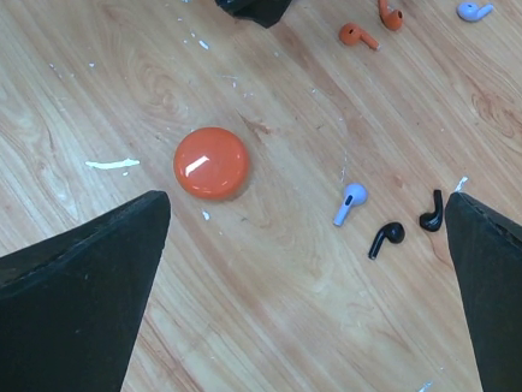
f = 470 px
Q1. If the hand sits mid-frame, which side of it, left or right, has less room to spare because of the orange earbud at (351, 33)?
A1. Right

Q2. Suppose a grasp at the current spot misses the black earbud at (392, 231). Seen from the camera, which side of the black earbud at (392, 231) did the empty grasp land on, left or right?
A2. Left

